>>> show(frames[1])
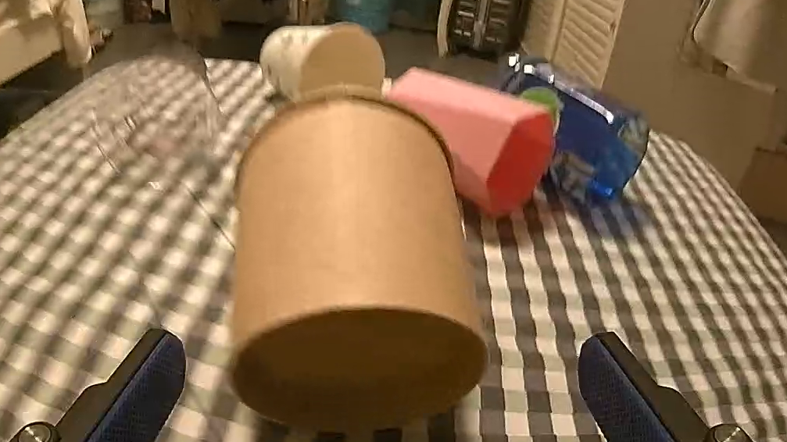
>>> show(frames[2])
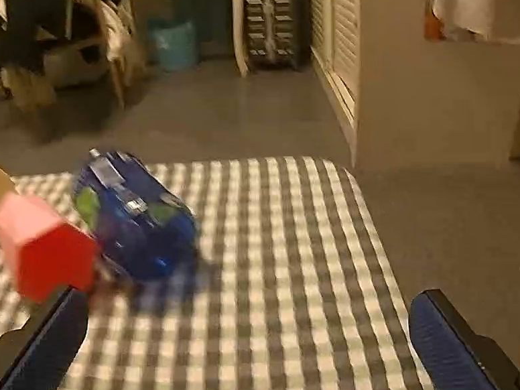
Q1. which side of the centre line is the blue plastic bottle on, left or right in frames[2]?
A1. left

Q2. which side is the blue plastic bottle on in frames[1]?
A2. right

